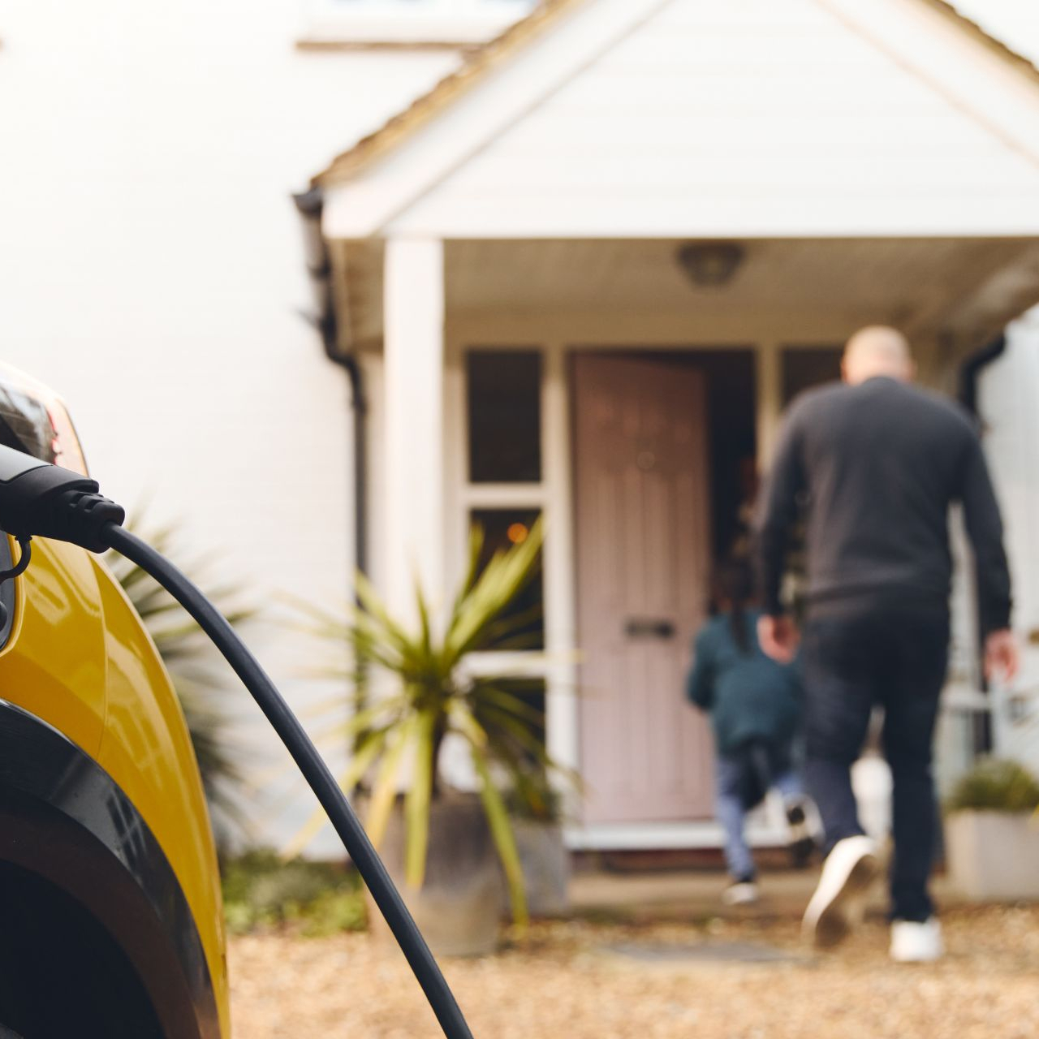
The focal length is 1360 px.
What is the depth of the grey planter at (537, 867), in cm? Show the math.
Edges: (536, 821), (554, 915)
Physical span ≈ 36.8 cm
Span in the image = √((554 − 536)² + (915 − 821)²) = 96 px
Depth = focal length × physical span / span in the image = 1360 × 36.8 / 96 = 521.3 cm
